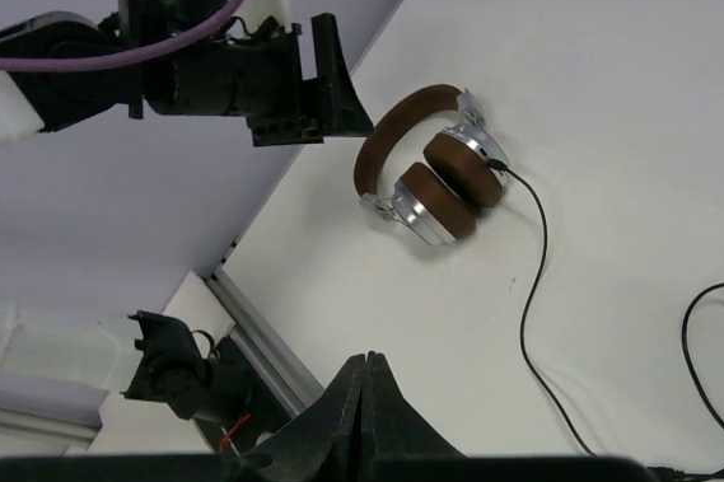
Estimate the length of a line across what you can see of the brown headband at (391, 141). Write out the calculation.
Real span ≈ 13.9 cm
Opposite edges: (355, 181), (445, 85)
Apparent span = √((445 − 355)² + (181 − 85)²) = 132 px
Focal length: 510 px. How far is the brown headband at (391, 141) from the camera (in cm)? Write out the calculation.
Depth = focal length × real span / apparent span = 510 × 13.9 / 132 = 53.7 cm
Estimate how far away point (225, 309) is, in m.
0.677
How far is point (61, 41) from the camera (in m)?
0.313
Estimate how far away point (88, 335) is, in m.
0.435
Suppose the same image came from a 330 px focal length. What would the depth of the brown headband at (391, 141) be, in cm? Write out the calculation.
Depth = focal length × real span / apparent span = 330 × 13.9 / 132 = 34.8 cm
